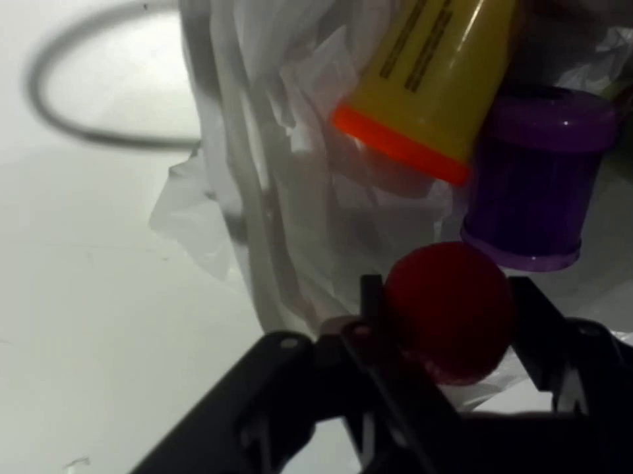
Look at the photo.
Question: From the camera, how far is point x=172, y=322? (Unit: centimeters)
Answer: Roughly 23.2 cm.

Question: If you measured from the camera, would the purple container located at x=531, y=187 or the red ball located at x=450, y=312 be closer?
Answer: The red ball.

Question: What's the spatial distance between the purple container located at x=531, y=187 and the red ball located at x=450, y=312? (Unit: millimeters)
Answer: Roughly 55 mm.

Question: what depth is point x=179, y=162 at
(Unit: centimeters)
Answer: Roughly 19.6 cm.

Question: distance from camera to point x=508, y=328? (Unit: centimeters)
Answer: Roughly 13.8 cm.

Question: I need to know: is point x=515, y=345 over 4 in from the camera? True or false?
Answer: True.

